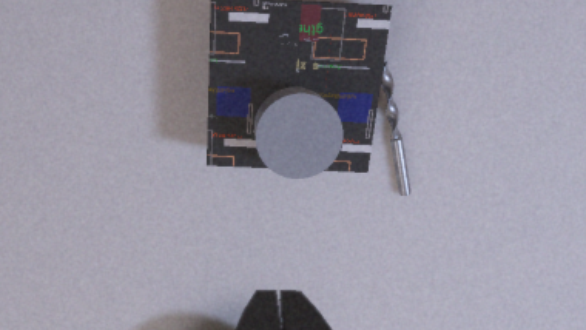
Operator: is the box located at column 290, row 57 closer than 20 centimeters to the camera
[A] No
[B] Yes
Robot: [A] No
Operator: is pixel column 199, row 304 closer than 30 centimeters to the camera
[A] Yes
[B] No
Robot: [B] No
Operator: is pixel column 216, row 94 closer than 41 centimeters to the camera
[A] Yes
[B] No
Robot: [A] Yes
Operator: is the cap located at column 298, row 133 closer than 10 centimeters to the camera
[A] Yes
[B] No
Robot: [B] No
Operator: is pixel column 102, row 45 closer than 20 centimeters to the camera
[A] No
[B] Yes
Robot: [A] No
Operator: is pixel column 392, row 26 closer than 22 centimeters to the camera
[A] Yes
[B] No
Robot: [B] No
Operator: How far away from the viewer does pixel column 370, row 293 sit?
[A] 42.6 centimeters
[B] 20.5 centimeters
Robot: [A] 42.6 centimeters
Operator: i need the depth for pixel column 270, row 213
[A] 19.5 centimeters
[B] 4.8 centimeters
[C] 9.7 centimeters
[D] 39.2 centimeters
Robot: [D] 39.2 centimeters
